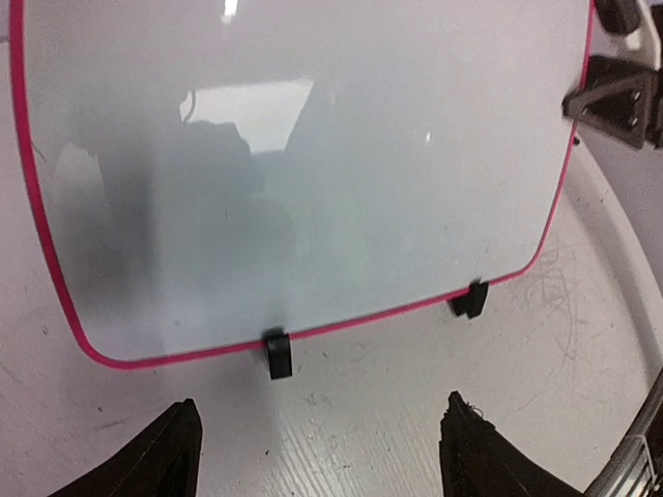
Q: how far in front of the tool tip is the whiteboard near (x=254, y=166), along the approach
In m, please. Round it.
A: 0.09
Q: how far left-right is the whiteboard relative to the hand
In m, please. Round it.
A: 0.03 left
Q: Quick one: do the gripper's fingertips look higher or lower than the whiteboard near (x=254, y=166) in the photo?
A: lower
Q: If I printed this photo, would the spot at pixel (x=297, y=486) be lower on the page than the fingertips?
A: yes
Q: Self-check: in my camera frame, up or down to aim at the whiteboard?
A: up
